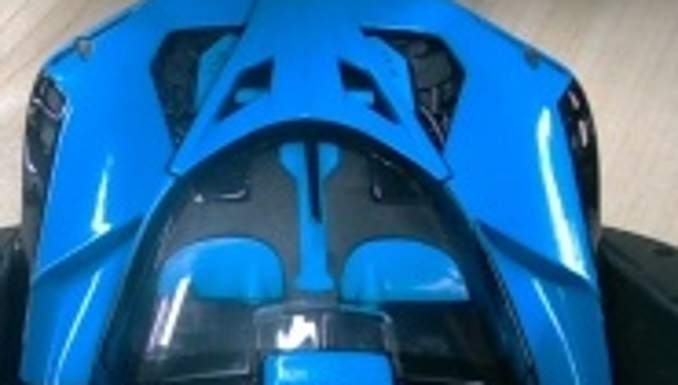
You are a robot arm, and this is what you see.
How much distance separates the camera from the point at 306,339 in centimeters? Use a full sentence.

In camera coordinates, the point at 306,339 has a depth of 7.1 cm.

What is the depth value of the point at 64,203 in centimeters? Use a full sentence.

The camera is separated from the point at 64,203 by 8.0 cm.

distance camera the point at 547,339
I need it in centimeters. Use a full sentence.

The point at 547,339 sits 7.9 cm from the camera.

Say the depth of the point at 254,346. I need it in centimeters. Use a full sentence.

The camera's distance to the point at 254,346 comes out to 7.1 cm.

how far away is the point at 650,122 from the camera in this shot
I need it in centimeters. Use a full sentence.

The camera is separated from the point at 650,122 by 14.5 cm.

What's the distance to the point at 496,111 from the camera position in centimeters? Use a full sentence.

The point at 496,111 lies at roughly 9.0 cm from the camera.

